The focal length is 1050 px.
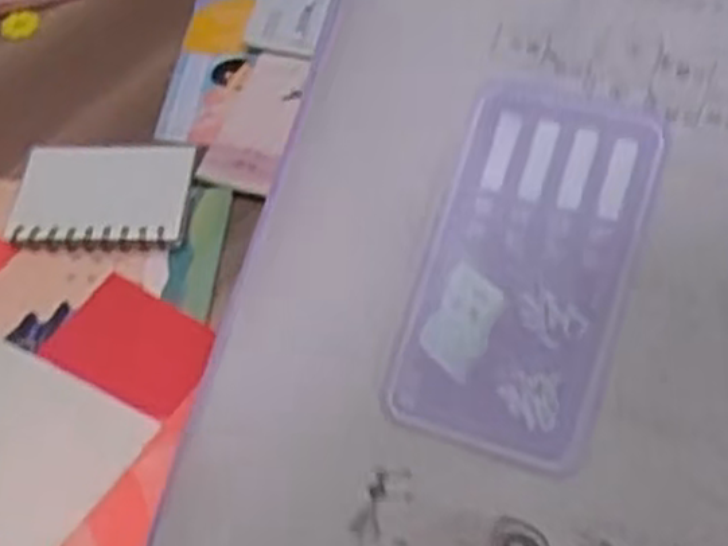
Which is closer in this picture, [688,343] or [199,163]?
[688,343]

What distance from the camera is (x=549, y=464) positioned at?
0.270 m

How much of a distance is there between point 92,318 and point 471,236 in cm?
44.2

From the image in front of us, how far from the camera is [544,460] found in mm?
270

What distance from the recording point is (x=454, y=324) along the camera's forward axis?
0.283 metres

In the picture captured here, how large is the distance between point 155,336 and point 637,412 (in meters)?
0.447

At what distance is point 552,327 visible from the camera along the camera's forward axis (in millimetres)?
276

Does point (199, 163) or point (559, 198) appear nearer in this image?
point (559, 198)

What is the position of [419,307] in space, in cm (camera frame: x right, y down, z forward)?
(1.5, 0.9, 28.6)

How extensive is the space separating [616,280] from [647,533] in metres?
0.063

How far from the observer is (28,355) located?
0.687 metres

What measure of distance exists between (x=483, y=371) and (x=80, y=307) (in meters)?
0.475

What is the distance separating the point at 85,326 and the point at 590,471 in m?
0.468

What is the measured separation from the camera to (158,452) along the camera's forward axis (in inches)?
22.82

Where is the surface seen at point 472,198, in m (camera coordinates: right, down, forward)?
(0.029, -0.020, 0.288)

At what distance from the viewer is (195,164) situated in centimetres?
77.8

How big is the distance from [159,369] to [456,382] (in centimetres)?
40.8

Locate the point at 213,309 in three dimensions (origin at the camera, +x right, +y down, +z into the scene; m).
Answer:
(-0.106, 0.026, 0.731)

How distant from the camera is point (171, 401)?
65.0 cm

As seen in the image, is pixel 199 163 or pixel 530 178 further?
pixel 199 163

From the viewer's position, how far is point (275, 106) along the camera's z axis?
796 millimetres
